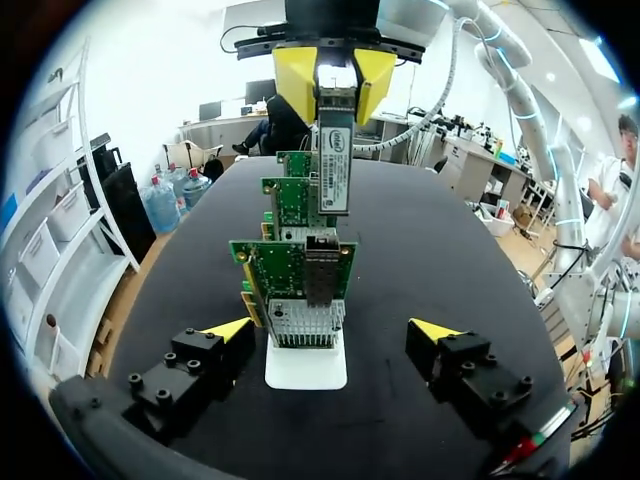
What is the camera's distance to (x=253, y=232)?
339 mm

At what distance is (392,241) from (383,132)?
8.449 ft

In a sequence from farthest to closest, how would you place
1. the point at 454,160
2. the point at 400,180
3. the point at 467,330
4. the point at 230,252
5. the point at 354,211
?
the point at 454,160
the point at 400,180
the point at 354,211
the point at 230,252
the point at 467,330

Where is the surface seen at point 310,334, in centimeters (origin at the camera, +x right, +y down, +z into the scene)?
(-1.5, 7.1, 15.6)

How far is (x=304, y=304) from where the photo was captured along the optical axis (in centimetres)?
12.9

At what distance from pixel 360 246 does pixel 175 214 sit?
177.9 cm

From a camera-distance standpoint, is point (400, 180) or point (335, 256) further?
point (400, 180)

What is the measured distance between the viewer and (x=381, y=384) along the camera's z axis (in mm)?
174

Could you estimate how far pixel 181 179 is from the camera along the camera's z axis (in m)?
1.43

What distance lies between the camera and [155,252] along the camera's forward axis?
124.2 centimetres

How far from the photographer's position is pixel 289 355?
0.19 m

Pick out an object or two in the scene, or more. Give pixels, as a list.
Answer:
- silver optical module (335, 165)

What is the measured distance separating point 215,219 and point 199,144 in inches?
118.54

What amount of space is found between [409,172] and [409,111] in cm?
200.7

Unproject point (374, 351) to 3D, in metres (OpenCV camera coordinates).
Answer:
(0.048, 0.115, 0.203)

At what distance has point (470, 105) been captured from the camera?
2056 mm

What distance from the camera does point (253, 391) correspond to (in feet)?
0.52
